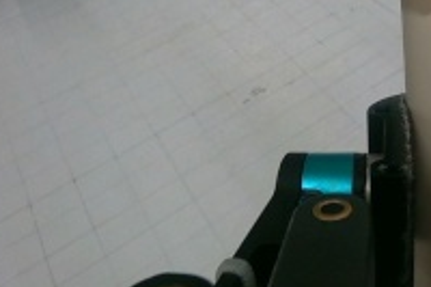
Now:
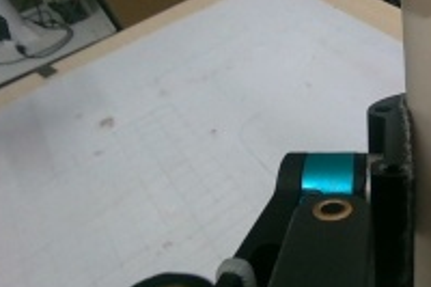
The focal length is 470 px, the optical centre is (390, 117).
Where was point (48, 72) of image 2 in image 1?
out of view
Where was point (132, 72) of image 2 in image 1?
out of view
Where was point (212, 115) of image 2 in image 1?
out of view
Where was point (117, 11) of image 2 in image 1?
out of view
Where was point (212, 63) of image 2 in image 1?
out of view
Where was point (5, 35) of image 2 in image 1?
out of view
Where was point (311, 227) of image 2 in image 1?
on the gripper
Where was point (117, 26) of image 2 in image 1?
out of view
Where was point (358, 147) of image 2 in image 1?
out of view
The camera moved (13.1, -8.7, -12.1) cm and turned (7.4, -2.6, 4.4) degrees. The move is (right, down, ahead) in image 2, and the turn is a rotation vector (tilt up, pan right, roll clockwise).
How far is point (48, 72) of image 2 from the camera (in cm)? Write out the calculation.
In image 1: out of view, so can't triangulate
Depth by eye ≈ 70.3 cm
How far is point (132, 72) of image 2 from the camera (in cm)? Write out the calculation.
In image 1: out of view, so can't triangulate
Depth by eye ≈ 65.1 cm
